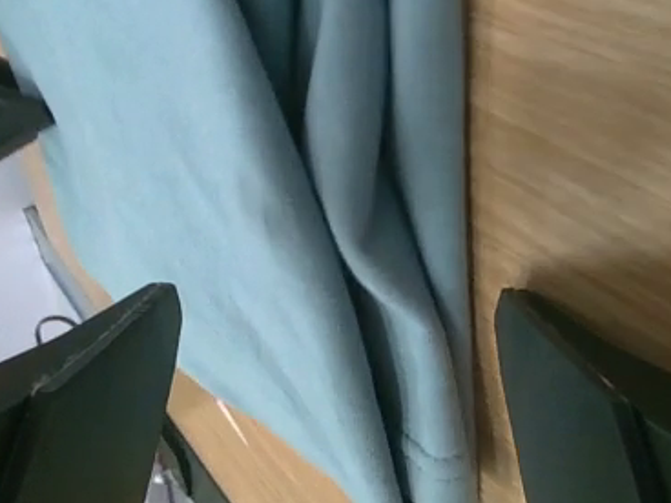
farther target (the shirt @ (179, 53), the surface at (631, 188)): shirt @ (179, 53)
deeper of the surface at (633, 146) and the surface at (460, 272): surface at (460, 272)
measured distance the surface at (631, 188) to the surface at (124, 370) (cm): 8.7
